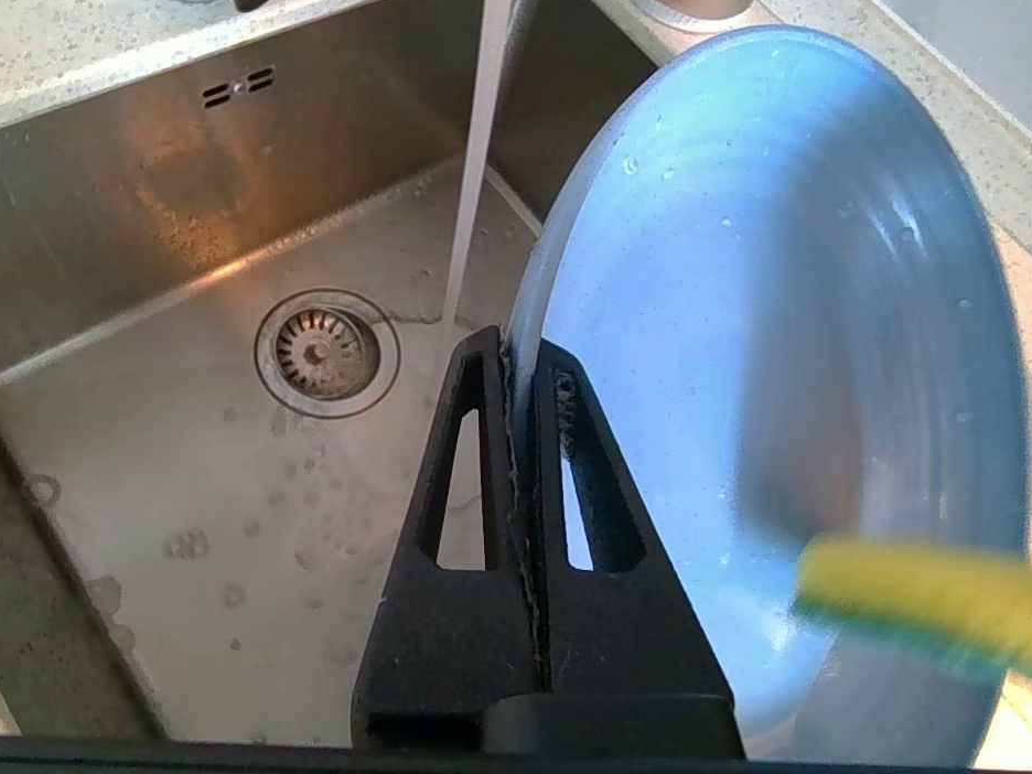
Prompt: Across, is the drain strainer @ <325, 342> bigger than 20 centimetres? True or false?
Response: False

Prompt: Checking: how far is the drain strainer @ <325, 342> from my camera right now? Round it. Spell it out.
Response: Sixty-one centimetres

